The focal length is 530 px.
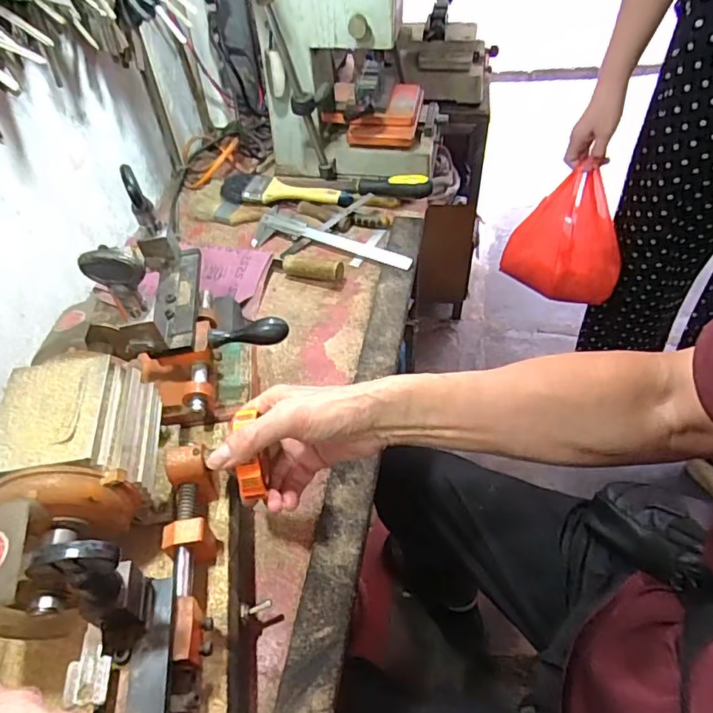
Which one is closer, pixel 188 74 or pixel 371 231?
pixel 371 231

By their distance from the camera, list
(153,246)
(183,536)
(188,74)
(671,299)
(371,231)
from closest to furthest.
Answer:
1. (183,536)
2. (153,246)
3. (371,231)
4. (188,74)
5. (671,299)

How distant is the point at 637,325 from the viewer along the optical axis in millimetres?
1119

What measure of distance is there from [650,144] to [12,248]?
91.8 cm

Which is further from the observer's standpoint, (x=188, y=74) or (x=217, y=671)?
(x=188, y=74)

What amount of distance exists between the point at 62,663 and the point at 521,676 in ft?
2.31

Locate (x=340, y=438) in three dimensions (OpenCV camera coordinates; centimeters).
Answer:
(-1.2, 6.0, 39.3)

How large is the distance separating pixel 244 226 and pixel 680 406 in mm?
602

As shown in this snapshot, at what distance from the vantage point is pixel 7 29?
441 millimetres

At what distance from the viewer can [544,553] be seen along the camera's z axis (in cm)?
58.1

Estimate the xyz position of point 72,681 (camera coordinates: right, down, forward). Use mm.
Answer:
(-158, 181, 297)

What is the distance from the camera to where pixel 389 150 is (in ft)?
2.65

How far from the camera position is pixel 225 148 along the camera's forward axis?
0.87m

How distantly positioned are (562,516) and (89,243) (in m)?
0.65

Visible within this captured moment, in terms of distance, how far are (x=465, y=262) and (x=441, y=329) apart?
22.3 centimetres

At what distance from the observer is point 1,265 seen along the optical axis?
21.51 inches

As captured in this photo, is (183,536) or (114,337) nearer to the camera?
(183,536)

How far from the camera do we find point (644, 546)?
483 millimetres

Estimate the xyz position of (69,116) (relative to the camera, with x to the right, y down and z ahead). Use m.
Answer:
(-0.335, -0.281, 0.625)

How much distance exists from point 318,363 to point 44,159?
37.5cm

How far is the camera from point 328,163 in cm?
82.2

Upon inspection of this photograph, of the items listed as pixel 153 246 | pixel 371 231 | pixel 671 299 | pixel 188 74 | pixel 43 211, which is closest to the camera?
pixel 153 246

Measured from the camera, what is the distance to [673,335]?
139.9 cm
